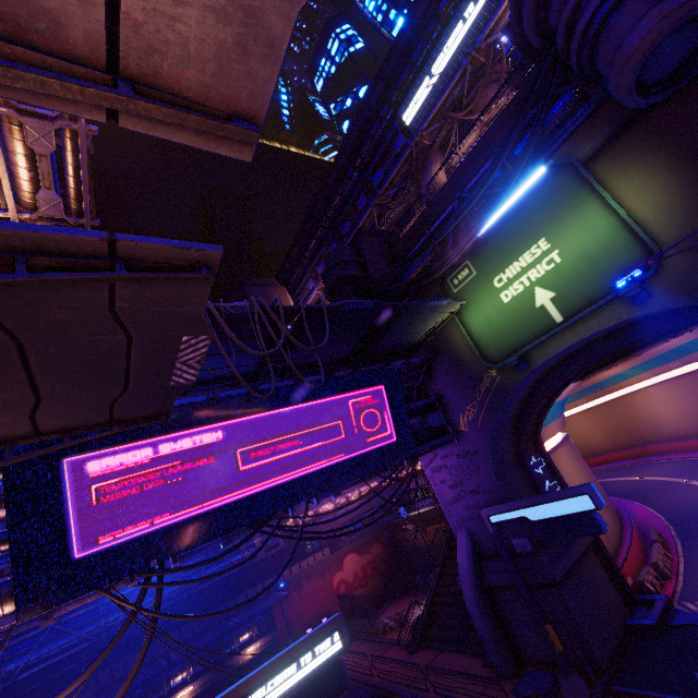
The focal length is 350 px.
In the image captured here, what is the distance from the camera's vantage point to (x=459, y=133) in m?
38.5

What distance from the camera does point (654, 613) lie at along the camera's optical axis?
16.0 metres

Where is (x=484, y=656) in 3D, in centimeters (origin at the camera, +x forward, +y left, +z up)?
(1844, -717, -1622)

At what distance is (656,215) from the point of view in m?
12.0

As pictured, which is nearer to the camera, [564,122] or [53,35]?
[53,35]

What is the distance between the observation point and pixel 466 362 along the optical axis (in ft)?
60.5

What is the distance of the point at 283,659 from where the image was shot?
9.48 m

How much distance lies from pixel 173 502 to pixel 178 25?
11.7 m

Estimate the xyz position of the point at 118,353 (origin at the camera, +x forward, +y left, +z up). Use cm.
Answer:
(397, 263, -6)

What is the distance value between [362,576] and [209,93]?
1593 inches

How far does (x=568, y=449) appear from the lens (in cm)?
2480

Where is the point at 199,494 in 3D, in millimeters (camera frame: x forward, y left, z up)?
(11031, 4740, -4602)

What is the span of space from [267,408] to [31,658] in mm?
24813

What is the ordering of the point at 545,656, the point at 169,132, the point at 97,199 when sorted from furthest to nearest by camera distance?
the point at 97,199, the point at 545,656, the point at 169,132

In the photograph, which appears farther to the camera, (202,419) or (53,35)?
(202,419)

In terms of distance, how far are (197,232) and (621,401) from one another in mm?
80529

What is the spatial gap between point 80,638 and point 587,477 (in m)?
35.6

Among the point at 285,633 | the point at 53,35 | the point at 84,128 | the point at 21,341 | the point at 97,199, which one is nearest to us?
the point at 53,35

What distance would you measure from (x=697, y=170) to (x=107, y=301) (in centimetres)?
1633

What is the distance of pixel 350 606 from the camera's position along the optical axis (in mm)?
30391

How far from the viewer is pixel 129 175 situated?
59.5 m

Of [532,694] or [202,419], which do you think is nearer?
[202,419]

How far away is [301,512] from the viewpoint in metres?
36.4
